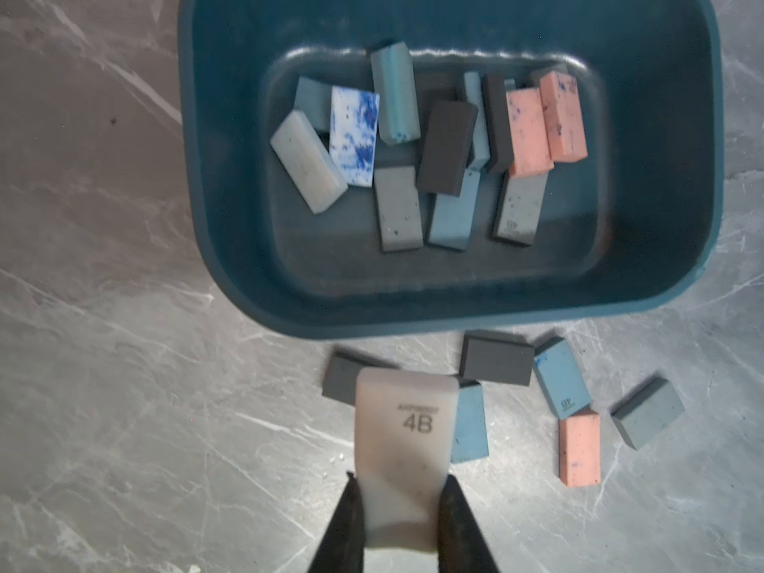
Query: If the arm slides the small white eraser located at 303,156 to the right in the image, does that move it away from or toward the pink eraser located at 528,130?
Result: toward
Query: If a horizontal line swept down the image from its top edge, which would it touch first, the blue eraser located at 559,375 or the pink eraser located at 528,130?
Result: the pink eraser
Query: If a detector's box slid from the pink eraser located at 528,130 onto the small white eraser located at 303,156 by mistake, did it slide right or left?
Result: left
